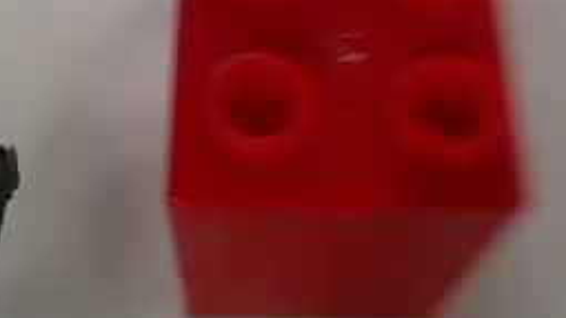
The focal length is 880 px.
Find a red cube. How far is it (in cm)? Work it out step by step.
Location: (347, 114)
Endpoints: (175, 112), (514, 118)
Span in the image = √((514 - 175)² + (118 - 112)²) = 339 px
True span ≈ 3.3 cm
Depth = focal length · true span / span in the image = 880 · 3.3 / 339 = 8.6 cm
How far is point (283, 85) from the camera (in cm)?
8.5
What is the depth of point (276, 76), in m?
0.085
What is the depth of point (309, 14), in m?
0.093
